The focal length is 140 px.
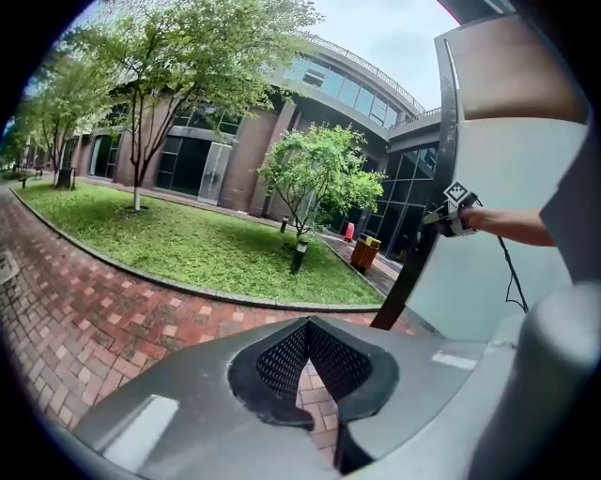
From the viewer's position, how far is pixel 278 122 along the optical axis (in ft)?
14.957

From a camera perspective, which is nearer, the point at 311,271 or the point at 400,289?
the point at 400,289

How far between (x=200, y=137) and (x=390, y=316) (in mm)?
7542

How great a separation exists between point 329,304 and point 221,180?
6044mm

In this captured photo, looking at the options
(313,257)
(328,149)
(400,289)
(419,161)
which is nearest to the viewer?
(400,289)

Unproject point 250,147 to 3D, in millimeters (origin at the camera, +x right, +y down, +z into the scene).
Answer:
(-2081, -3773, 4939)

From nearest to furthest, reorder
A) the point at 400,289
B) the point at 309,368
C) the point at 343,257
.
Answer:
the point at 400,289, the point at 309,368, the point at 343,257

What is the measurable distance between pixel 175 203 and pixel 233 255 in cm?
366.3

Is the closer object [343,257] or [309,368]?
[309,368]

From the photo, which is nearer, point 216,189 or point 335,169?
point 335,169

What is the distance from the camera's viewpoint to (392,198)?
5.502 m

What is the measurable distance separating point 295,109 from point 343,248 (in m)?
5.995

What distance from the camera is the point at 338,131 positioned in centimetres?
215.4

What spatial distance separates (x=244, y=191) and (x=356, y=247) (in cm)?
481.2

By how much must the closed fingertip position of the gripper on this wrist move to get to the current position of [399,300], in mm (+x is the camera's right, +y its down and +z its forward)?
(467, 239, 469)

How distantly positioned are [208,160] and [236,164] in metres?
1.213

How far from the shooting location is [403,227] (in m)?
5.011

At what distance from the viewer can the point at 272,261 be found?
2262mm

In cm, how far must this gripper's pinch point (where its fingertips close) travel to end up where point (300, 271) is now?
213.4

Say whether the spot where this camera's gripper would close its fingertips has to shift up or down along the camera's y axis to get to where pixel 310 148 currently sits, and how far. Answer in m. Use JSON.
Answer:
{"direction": "up", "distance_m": 1.648}

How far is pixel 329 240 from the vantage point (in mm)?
5367

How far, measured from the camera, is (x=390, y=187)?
566.6 centimetres

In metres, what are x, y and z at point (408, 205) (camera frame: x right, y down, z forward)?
(4.316, -1.410, 4.831)

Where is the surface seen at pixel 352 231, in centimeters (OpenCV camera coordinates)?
(238.0, -44.7, 640.8)

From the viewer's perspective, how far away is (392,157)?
18.064 ft

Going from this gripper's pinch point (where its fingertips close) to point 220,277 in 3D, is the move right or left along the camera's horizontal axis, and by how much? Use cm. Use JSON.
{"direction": "left", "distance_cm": 91.9}

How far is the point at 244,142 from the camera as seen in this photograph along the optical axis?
484.0 centimetres
